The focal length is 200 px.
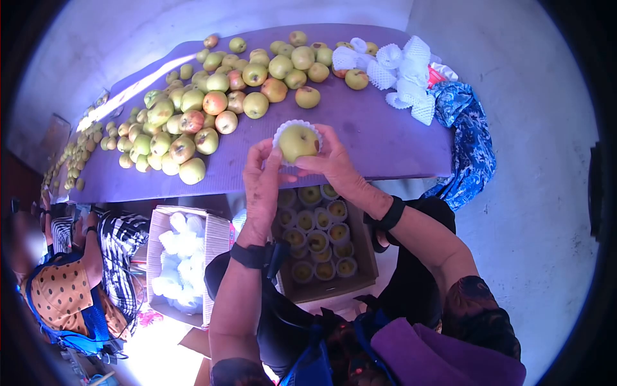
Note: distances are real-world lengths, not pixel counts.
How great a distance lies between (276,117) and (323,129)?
0.667ft

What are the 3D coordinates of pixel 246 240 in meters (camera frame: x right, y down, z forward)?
(-0.082, 0.073, 0.278)

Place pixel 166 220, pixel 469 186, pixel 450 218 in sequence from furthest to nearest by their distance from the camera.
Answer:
pixel 166 220, pixel 469 186, pixel 450 218

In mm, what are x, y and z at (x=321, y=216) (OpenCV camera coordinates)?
(69, 92, 717)

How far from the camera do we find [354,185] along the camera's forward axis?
297 mm

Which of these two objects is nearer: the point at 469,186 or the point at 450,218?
the point at 450,218

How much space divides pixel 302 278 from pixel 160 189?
559mm

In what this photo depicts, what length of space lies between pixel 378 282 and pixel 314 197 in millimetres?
451

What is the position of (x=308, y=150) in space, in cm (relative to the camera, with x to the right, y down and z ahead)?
(1.0, -6.4, 30.4)

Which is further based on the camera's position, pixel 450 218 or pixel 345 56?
pixel 345 56

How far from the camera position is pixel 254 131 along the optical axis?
1.544 feet

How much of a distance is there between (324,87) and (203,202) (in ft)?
2.211

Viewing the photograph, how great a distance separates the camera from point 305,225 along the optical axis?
2.389 feet

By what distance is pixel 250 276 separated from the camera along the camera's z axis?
27.5 cm

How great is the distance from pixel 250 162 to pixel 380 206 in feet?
0.713

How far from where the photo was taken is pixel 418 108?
0.423m

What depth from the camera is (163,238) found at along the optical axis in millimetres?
613

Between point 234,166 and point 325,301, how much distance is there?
2.048 ft

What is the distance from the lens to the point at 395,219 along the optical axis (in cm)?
29.2

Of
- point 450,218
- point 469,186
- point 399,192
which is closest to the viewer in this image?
point 450,218

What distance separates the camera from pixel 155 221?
614 millimetres

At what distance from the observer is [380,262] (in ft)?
2.453

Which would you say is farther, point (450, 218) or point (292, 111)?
point (292, 111)
